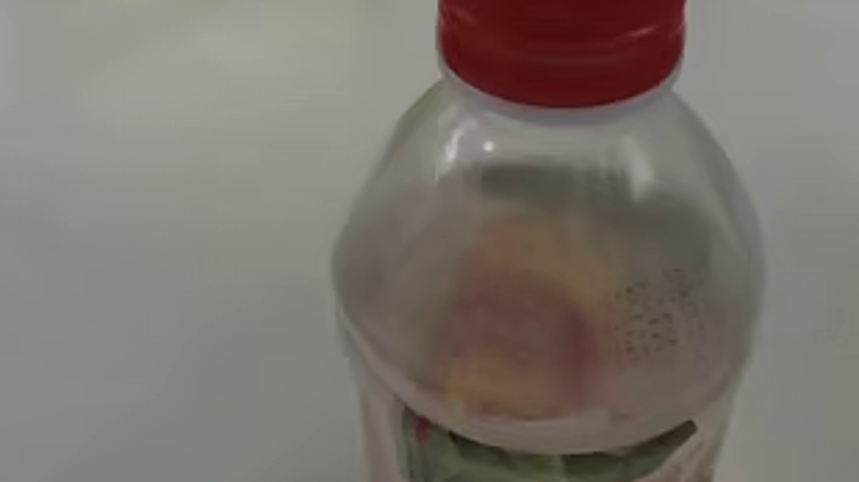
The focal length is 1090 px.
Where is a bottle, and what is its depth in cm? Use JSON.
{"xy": [550, 308], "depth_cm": 14.3}
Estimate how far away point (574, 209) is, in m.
0.139
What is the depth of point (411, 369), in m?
0.151
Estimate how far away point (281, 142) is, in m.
0.425
